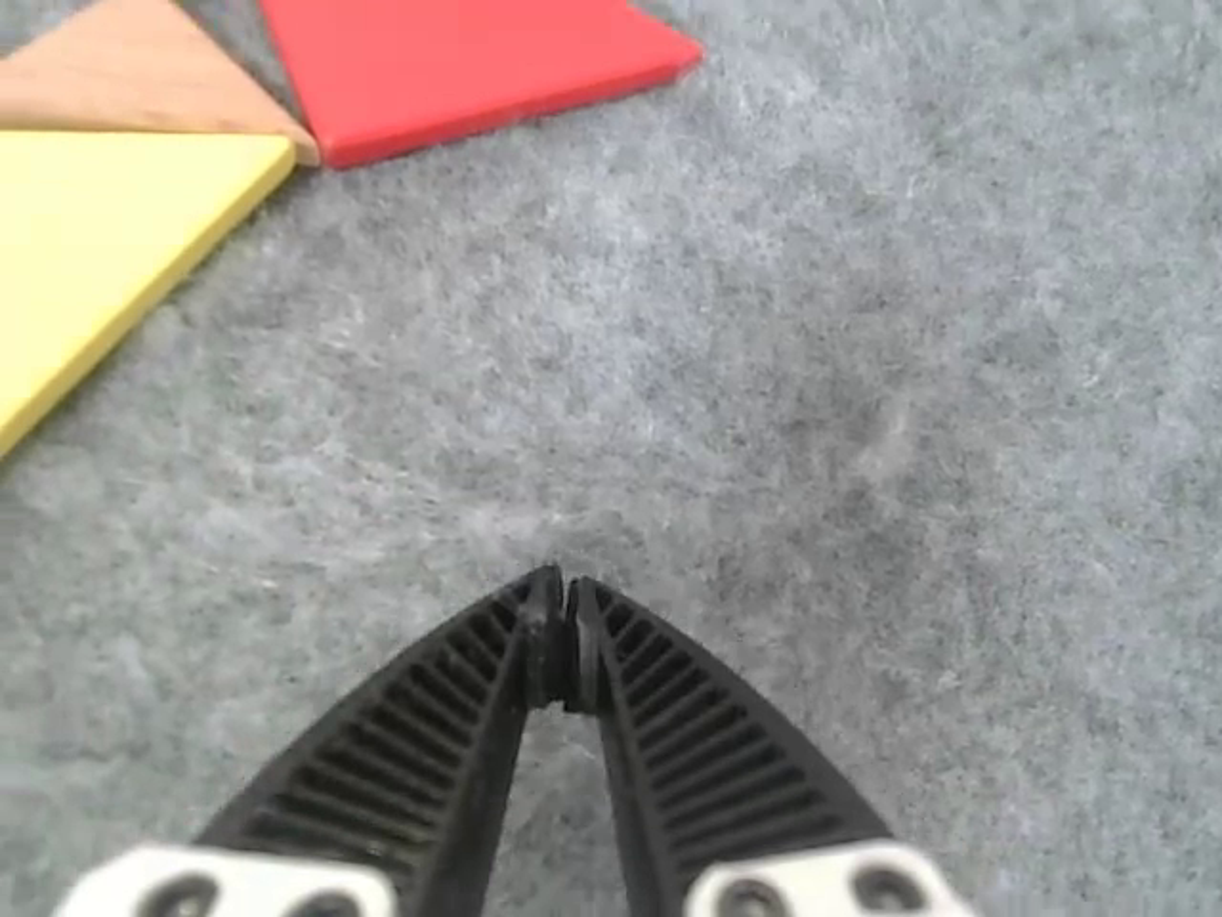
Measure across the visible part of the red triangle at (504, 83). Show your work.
Actual size ≈ 6.2 cm
Endpoints: (293, 83), (661, 83)
Size in pixels = 661 − 293 = 368 px
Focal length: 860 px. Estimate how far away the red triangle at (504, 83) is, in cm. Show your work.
Depth = focal length × actual size / size in pixels = 860 × 6.2 / 368 = 14.5 cm
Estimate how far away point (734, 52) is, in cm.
16.3
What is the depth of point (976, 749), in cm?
16.2
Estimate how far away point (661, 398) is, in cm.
15.2
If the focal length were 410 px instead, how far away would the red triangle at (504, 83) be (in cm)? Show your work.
Depth = focal length × actual size / size in pixels = 410 × 6.2 / 368 = 6.9 cm
